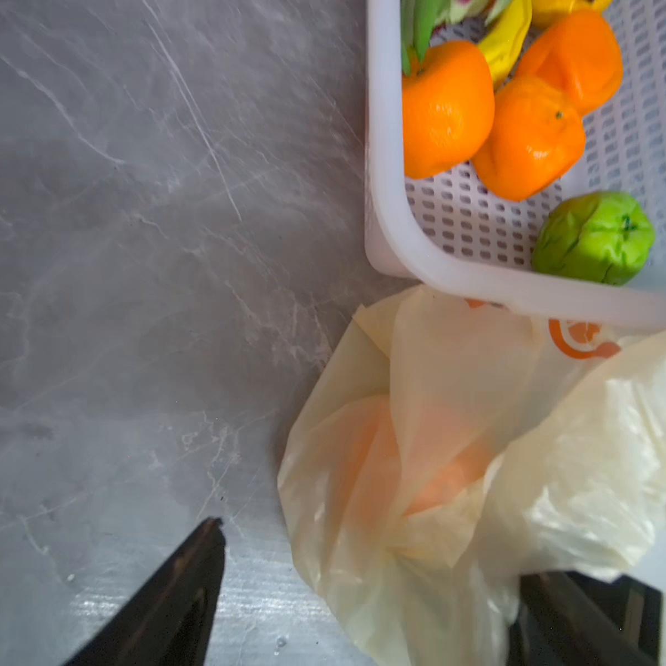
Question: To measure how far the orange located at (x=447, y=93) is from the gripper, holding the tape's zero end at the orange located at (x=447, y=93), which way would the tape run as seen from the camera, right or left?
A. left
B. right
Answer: A. left

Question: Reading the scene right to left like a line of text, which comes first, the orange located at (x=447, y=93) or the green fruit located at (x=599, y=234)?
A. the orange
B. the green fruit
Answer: B. the green fruit

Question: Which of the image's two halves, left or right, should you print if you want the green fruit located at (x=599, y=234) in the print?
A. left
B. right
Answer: B. right

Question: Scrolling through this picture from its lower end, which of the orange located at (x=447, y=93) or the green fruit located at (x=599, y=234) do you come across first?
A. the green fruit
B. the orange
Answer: A. the green fruit

